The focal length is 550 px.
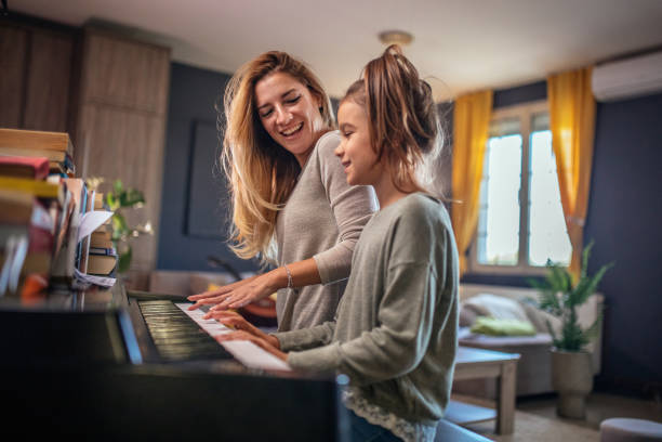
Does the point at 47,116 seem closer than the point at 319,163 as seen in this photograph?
No

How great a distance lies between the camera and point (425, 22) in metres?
4.33

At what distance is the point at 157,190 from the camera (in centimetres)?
500

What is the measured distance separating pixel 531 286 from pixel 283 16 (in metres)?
3.35

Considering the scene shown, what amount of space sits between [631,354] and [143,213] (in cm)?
436

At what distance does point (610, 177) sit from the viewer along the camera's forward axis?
495 centimetres

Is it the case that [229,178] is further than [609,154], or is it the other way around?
[609,154]

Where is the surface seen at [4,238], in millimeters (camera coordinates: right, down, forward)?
(-338, 19, 573)

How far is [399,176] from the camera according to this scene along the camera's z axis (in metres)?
1.02

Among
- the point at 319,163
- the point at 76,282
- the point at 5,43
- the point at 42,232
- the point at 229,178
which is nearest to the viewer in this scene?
the point at 42,232

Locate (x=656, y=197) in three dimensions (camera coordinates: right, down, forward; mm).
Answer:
(2740, -196, 4660)

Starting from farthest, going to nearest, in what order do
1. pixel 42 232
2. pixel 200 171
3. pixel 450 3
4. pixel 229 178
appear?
pixel 200 171
pixel 450 3
pixel 229 178
pixel 42 232

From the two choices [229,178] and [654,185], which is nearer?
[229,178]

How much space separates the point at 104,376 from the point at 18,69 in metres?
5.10

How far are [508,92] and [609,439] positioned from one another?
170 inches

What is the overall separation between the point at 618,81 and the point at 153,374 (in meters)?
5.10

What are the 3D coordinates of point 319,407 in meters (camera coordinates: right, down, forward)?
(-0.01, 0.19, 0.57)

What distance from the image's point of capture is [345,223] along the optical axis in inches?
47.3

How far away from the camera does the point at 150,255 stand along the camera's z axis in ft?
16.2

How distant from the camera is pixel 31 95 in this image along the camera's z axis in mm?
4828

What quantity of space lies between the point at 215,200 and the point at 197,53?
1.47m

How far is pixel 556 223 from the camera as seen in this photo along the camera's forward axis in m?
5.27

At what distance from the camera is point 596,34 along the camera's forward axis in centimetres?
442
